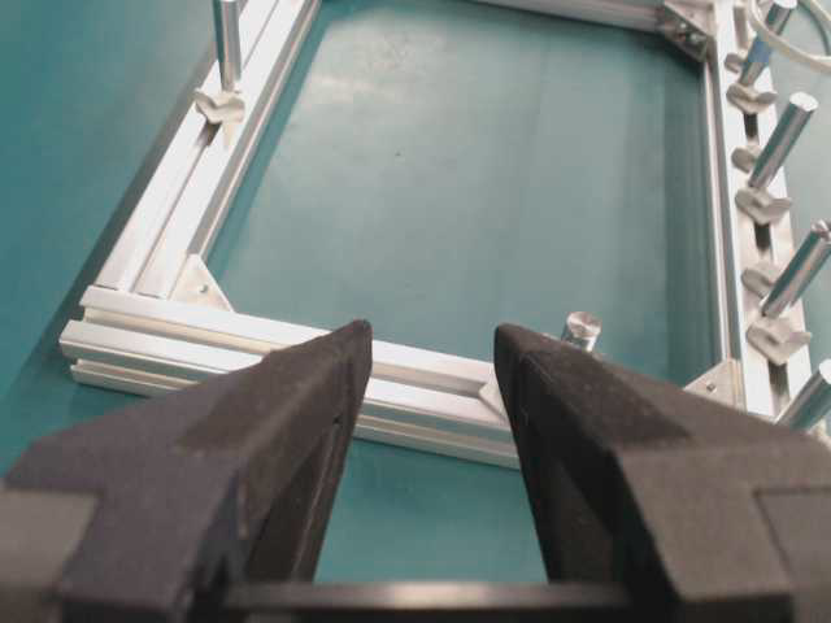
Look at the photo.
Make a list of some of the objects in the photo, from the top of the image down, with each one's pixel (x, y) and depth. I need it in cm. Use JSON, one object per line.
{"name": "metal peg", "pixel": [229, 24], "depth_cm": 39.6}
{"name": "metal peg", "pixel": [758, 56], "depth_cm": 45.0}
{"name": "metal peg", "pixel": [801, 107], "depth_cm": 37.6}
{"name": "metal peg", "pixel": [771, 303], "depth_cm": 35.7}
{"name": "aluminum frame", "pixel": [155, 321], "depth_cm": 34.1}
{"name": "metal peg", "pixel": [581, 330], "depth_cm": 28.7}

